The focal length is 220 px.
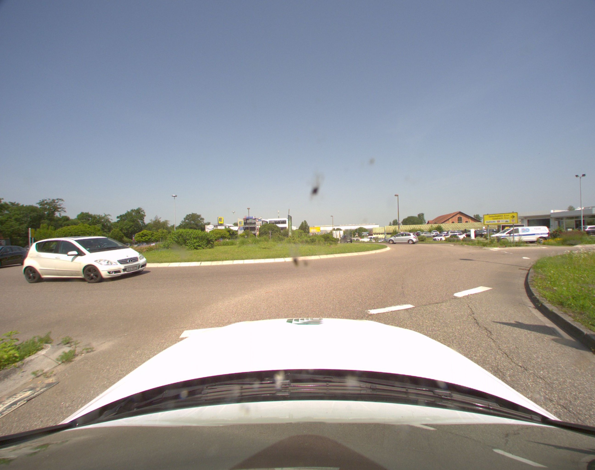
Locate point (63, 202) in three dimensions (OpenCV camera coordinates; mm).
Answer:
(-74659, -9785, 69795)

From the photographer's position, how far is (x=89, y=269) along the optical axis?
744cm

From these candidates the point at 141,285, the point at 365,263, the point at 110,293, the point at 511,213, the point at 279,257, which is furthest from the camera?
the point at 511,213

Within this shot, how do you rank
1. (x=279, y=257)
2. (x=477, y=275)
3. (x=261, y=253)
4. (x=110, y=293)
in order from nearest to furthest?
(x=110, y=293)
(x=477, y=275)
(x=279, y=257)
(x=261, y=253)

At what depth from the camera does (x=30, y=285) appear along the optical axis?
7540mm

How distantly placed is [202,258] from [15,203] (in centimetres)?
9358

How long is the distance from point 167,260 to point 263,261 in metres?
5.05

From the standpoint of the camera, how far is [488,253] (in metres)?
14.2

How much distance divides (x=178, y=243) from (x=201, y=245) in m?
1.69

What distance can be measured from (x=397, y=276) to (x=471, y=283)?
1.96 m

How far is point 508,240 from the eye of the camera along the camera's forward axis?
21485 mm

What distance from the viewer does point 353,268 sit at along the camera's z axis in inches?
346

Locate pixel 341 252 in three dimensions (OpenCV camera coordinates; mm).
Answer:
(2490, 1149, 13780)

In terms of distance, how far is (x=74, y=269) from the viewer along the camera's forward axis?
7.60 meters

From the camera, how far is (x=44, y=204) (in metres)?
64.4

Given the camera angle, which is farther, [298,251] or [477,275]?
[298,251]

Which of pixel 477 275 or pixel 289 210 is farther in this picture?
pixel 289 210

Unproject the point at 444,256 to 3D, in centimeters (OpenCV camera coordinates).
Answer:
(810, 128, 1265)

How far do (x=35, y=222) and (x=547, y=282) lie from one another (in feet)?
335

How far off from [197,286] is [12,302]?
4.28 meters

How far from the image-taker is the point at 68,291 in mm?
6527

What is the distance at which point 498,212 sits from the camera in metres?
20.5

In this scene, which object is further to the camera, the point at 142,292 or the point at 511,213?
the point at 511,213
